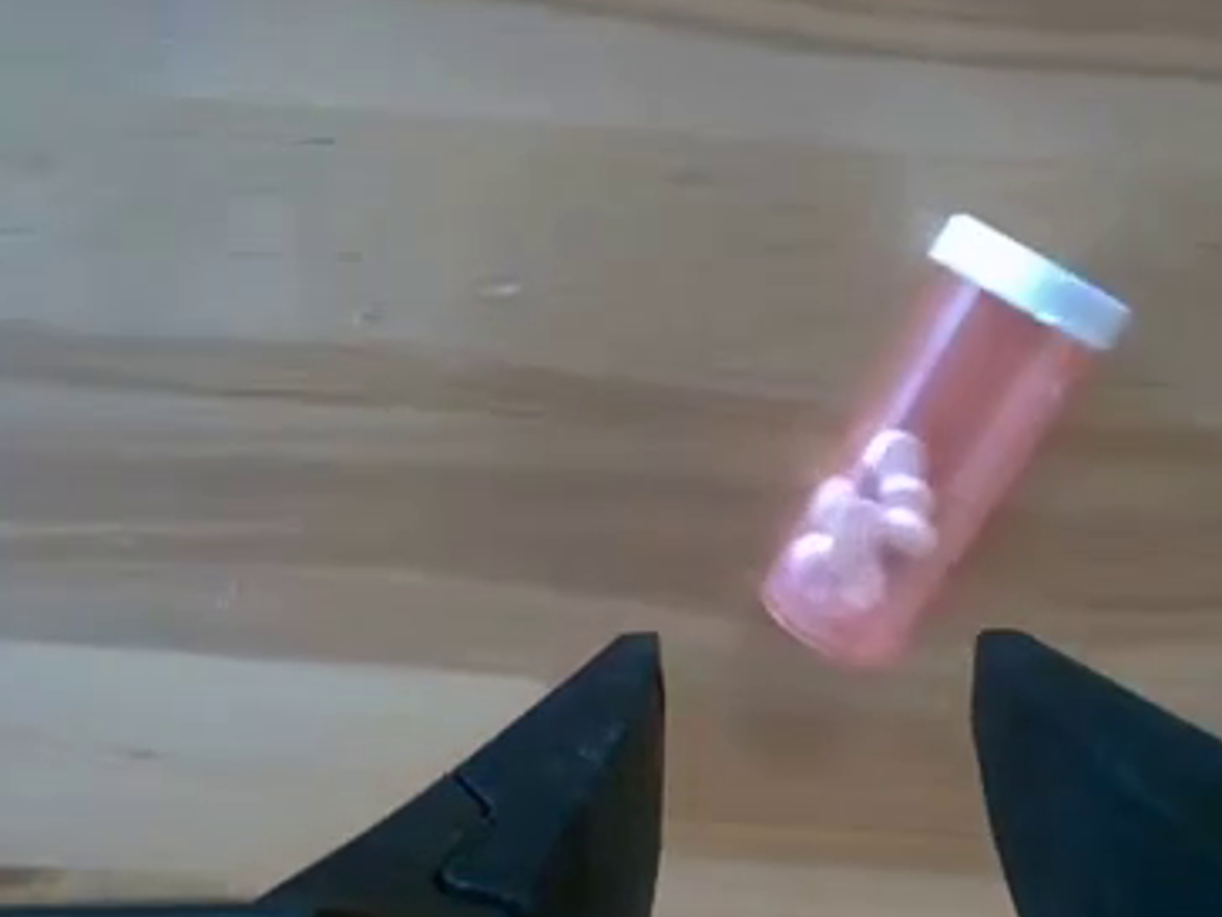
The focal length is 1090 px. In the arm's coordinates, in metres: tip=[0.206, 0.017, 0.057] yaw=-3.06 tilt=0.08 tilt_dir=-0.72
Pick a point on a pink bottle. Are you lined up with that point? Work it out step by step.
Pink bottle: at (931, 445)
Where the gripper would land: (823, 472)
Gap right in the image ≈ 0.017 m
Gap up in the image ≈ 0.005 m
Image right, in the arm's axes = (cos(yaw), sin(yaw)) = (cos(-3.06), sin(-3.06)) = (-0.997, -0.082)
Image up, in the arm's axes = (-sin(yaw), cos(yaw)) = (0.082, -0.997)
Move = gap right × image right + gap up × image up = 0.017 × (-0.997, -0.082) + 0.005 × (0.082, -0.997) = (-0.017, -0.006) m
Target = tip + move = (0.206, 0.017) + (-0.017, -0.006) = (0.189, 0.011) m
Length of the move = √((-0.017)² + (-0.006)²) = 0.018 m
Lined up (within 0.02 m)? 0.018 < 0.02, so yes
